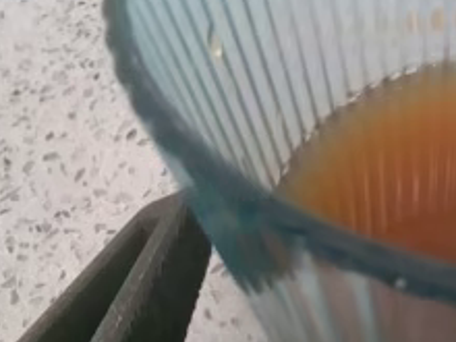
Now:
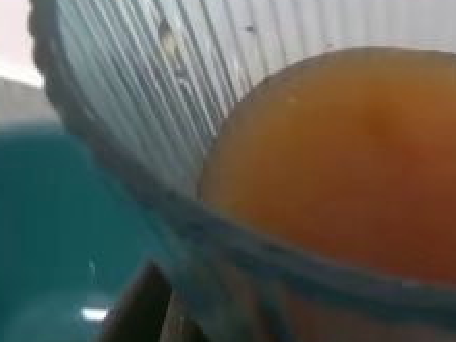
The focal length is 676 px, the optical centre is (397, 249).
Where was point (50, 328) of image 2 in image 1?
out of view
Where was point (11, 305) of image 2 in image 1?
out of view
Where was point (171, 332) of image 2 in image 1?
on the gripper
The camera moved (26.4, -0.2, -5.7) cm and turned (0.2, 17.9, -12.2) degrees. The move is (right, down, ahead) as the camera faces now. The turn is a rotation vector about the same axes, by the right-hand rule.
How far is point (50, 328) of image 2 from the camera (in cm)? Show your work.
Match in image 1: out of view, so can't triangulate
Estimated depth ≈ 27.0 cm
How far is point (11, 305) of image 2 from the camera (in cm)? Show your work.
Match in image 1: out of view, so can't triangulate
Estimated depth ≈ 26.1 cm
